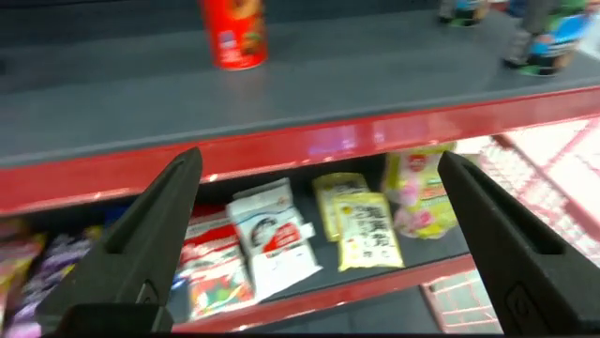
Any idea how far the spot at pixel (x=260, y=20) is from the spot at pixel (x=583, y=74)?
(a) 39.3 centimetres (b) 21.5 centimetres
(a)
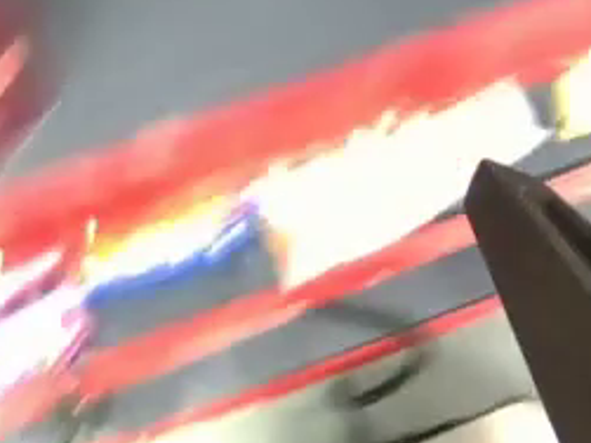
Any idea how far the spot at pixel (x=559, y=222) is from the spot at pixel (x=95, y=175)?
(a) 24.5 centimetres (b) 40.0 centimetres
(a)
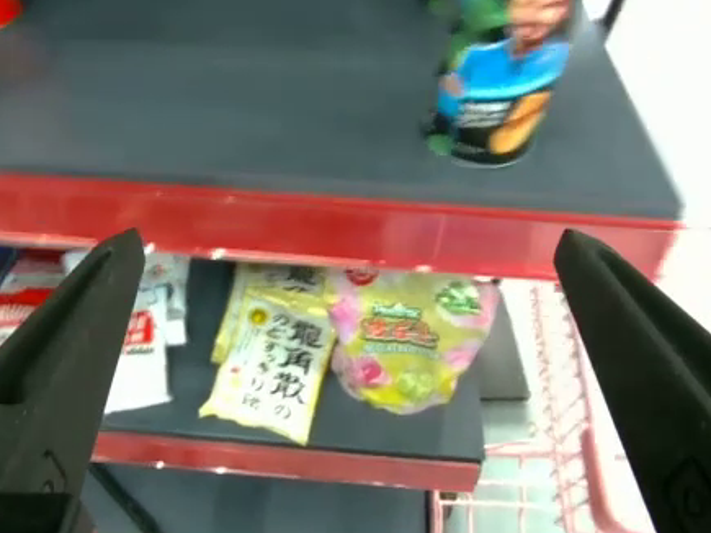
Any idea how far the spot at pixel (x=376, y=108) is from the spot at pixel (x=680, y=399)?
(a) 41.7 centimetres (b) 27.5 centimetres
(b)
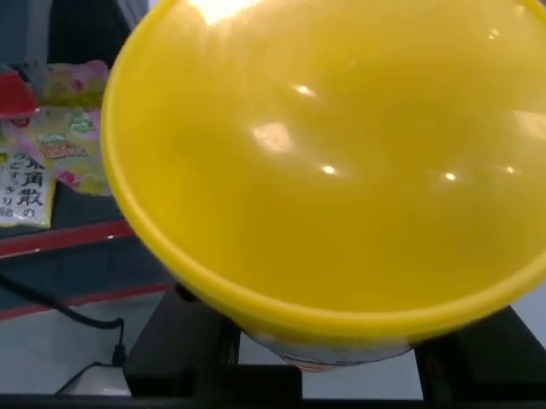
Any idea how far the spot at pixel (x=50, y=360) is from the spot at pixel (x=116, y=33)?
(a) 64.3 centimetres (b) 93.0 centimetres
(b)
